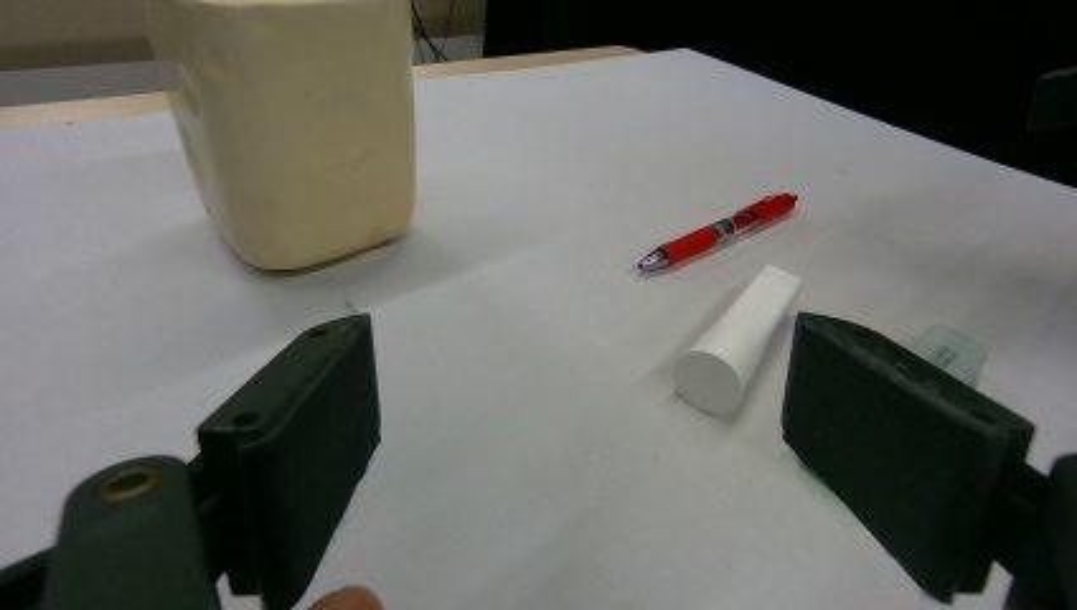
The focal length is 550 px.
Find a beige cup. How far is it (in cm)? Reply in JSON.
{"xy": [285, 69], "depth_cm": 19.1}
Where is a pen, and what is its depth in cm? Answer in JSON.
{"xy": [773, 207], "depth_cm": 33.3}
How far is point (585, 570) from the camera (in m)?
0.158
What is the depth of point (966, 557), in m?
0.064
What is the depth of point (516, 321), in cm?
24.0
